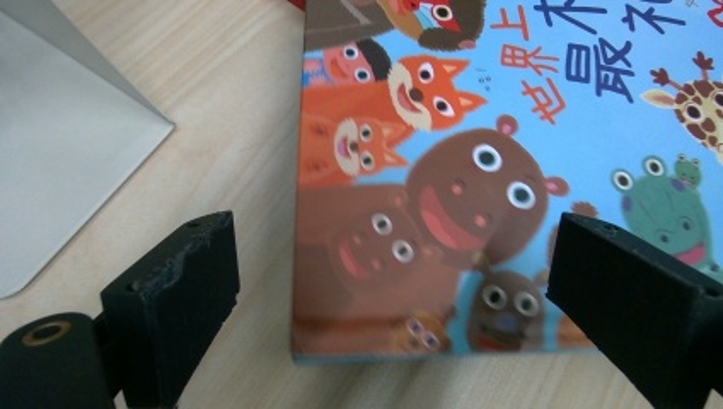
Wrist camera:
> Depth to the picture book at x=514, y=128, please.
10.9 centimetres
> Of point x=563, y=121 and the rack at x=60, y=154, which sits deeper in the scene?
the rack at x=60, y=154
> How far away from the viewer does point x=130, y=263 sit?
13.4 centimetres
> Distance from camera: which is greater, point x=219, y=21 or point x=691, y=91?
point x=219, y=21
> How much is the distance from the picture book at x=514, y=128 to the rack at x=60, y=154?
16.3 centimetres
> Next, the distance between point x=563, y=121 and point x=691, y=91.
5.8 centimetres
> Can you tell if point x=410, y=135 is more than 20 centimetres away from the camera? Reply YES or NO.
NO
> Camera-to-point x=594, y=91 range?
12.0 centimetres
